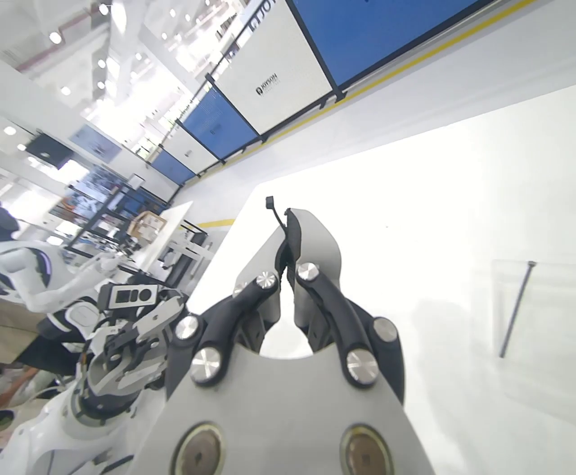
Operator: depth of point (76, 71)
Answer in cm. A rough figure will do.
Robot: Approximately 399 cm.
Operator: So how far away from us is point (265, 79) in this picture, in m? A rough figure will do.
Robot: Approximately 2.38 m.
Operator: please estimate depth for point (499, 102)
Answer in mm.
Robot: Roughly 1071 mm from the viewpoint.
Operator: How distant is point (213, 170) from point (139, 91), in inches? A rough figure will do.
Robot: They're about 107 in apart.
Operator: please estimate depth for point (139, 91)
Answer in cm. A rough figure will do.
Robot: That's 446 cm.
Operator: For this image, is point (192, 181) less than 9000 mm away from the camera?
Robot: Yes.
